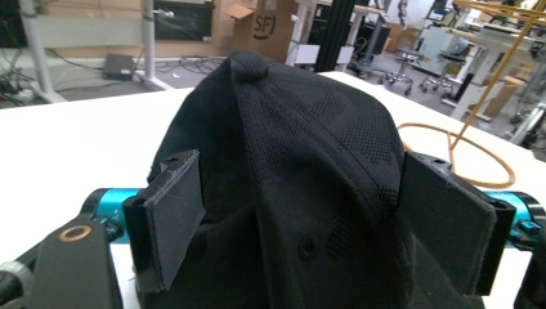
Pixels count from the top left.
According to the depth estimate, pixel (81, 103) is 0.3 m from the camera.
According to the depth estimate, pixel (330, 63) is 1.4 m from the camera.
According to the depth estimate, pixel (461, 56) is 3.3 m from the camera.
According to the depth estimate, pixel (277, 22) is 2.5 m from the camera.
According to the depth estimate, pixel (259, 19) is 2.3 m from the camera.
